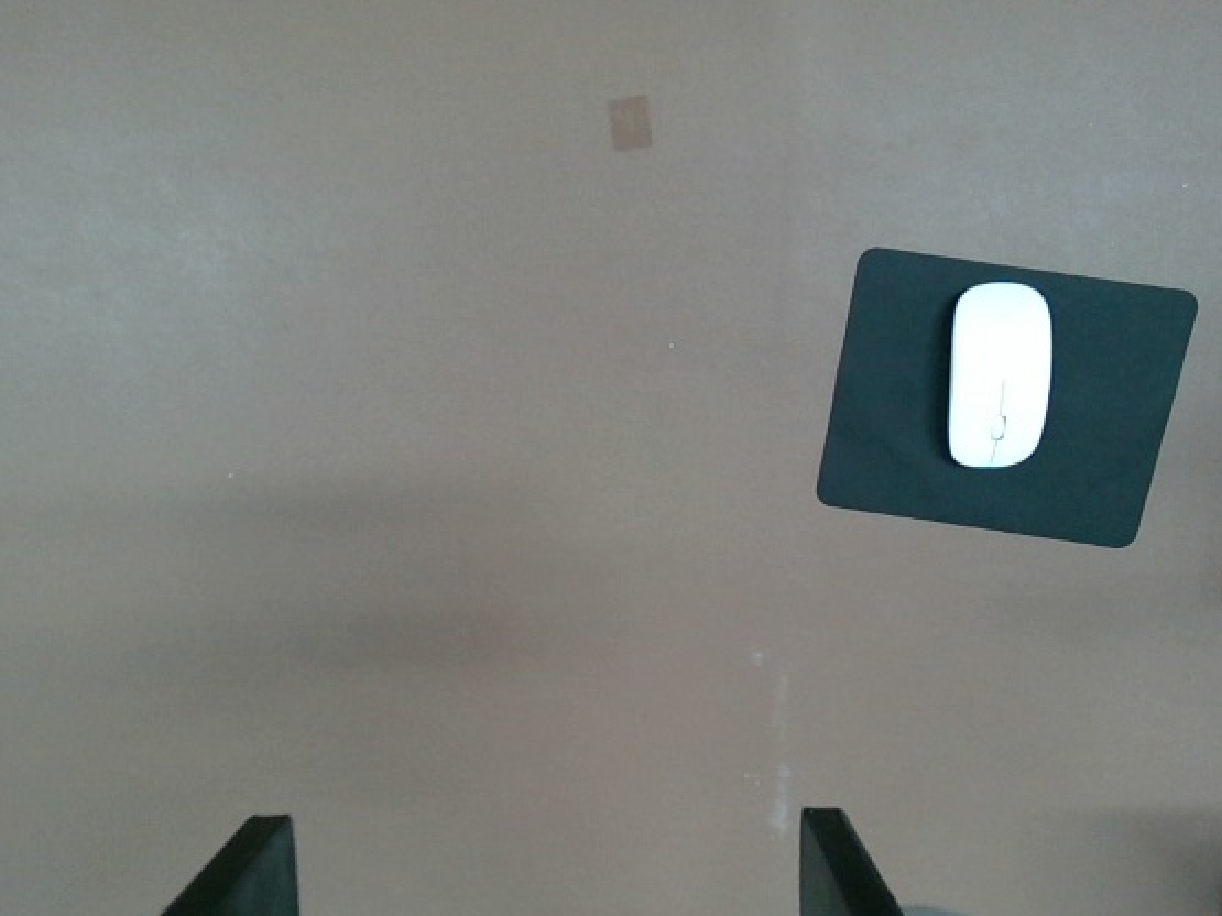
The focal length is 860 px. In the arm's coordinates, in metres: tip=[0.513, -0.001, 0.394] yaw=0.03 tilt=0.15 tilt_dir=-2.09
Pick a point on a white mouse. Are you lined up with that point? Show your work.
White mouse: at (1002, 331)
Spot straight below the gripper: (638, 466)
Gap right in the image ~ 0.218 m
Gap up in the image ~ 0.084 m
Image right, in the arm's axes = (cos(yaw), sin(yaw)) = (cos(0.03), sin(0.03)) = (1.000, 0.030)
Image up, in the arm's axes = (-sin(yaw), cos(yaw)) = (-0.030, 1.000)
Move = gap right * image right + gap up * image up = 0.218 * (1.000, 0.030) + 0.084 * (-0.030, 1.000) = (0.215, 0.091) m
Target = tip + move = (0.513, -0.001) + (0.215, 0.091) = (0.728, 0.090) m
Length of the move = sqrt(0.215**2 + 0.091**2) = 0.233 m
Lined up (within 0.02 m)? 0.233 >= 0.02, so no
